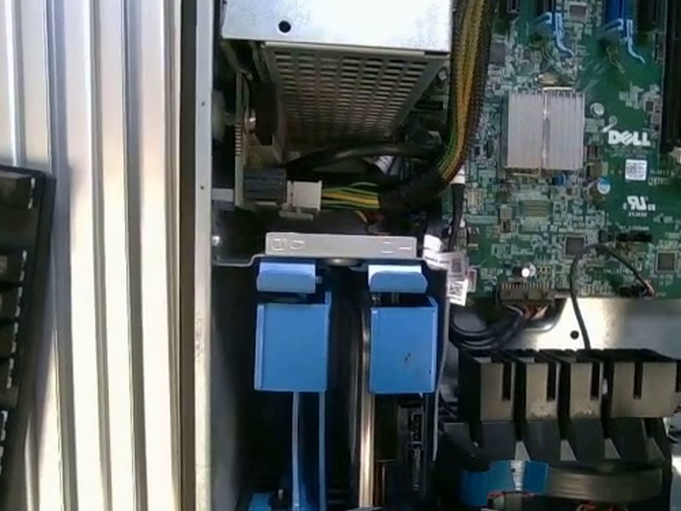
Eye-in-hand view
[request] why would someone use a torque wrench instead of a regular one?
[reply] it lets you tighten a bolt to a set torque so it doesn't end up too loose or too tight.
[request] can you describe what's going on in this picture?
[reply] it's a look down into an opened computer chassis, with a green circuit board at the upper right and a perforated metal box at the top. bundled cables run down beside the box, and two blue latch-like pieces sit below it near the middle. a ridged, shiny surface fills much of the left side.
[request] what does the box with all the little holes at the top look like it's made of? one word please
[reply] metal
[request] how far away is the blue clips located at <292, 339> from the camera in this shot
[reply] 155mm
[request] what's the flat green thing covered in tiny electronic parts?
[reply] a computer circuit board
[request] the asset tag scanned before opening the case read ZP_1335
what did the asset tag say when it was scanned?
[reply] the asset tag read ZP_1335.
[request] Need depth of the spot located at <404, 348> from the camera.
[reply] 156mm
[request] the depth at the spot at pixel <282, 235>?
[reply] 155mm
